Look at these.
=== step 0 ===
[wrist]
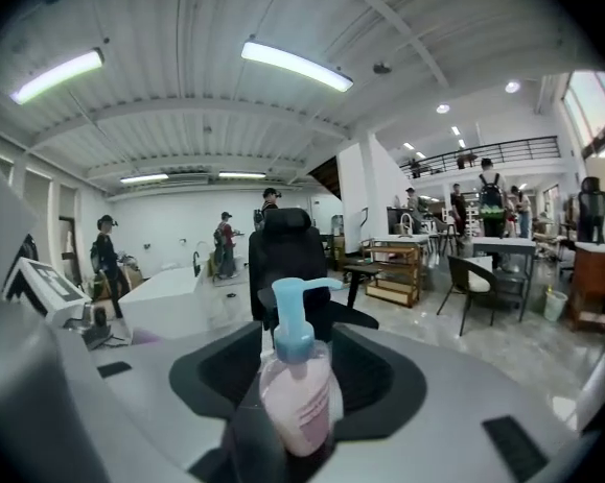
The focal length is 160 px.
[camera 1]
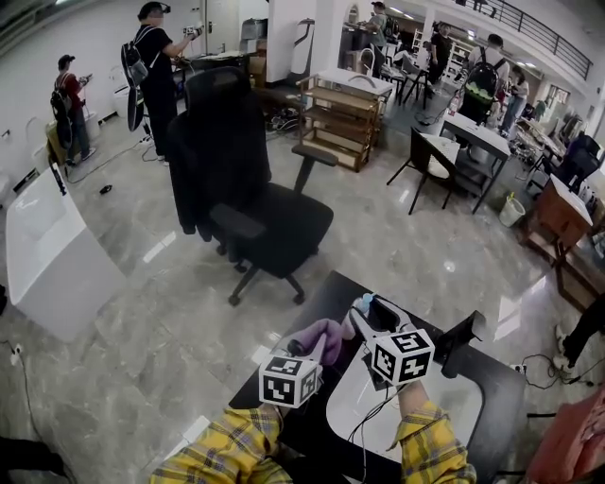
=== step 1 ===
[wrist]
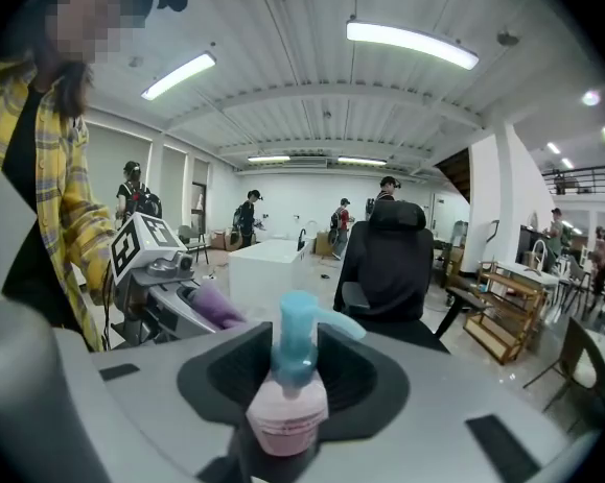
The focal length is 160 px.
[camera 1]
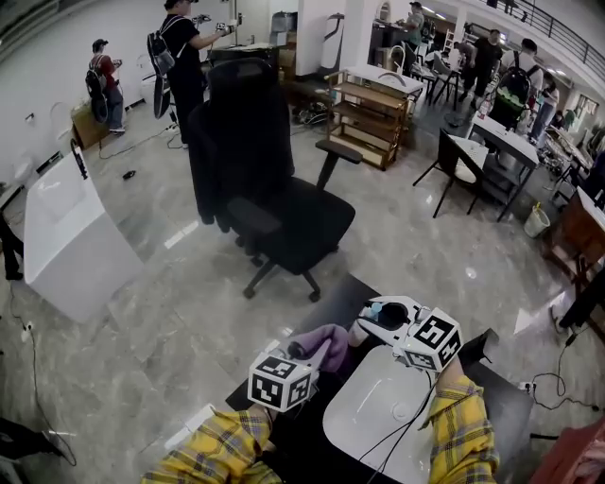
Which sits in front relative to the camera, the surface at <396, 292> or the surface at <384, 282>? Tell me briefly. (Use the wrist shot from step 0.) Going with the surface at <396, 292>.
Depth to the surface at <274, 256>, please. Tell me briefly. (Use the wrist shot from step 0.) About 3.2 ft from the camera.
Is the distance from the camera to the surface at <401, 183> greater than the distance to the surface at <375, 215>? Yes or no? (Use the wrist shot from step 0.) Yes
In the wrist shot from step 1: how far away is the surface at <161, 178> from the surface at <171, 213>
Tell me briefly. They're about 2.9 ft apart.
